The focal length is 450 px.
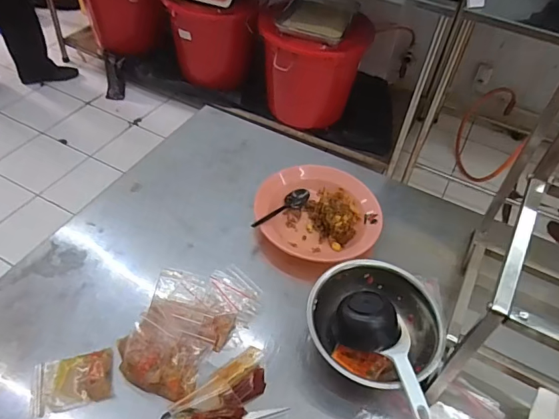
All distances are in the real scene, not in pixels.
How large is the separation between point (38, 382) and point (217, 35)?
1.898 meters

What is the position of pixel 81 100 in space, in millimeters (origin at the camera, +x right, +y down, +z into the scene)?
(-1025, -563, 2350)

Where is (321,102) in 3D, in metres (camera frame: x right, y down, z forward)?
(0.186, -0.477, 2.027)

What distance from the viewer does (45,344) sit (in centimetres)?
60.3

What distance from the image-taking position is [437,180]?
2235mm

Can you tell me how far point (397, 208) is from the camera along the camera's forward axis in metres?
0.891

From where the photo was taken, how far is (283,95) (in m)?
2.063

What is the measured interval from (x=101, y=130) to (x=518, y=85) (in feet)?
7.025

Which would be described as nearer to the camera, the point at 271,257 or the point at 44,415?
the point at 44,415

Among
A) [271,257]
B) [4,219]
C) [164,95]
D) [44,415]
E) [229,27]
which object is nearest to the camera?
[44,415]

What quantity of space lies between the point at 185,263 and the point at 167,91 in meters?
1.875

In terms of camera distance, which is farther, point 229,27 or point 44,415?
point 229,27

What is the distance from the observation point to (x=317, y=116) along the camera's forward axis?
208.9 centimetres

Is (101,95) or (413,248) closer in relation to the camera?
(413,248)

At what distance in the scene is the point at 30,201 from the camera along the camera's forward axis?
1836 millimetres

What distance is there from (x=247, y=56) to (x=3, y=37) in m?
1.214

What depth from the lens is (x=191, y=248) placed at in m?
0.725

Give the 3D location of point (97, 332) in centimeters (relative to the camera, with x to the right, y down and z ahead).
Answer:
(-24.8, 16.7, 61.7)

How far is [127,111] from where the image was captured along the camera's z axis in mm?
2315

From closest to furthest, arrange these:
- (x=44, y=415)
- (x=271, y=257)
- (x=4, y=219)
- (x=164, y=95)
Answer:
(x=44, y=415)
(x=271, y=257)
(x=4, y=219)
(x=164, y=95)

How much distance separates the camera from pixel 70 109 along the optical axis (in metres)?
2.300

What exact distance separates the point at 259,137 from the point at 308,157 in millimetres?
117

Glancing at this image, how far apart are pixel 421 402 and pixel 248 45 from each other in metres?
1.939
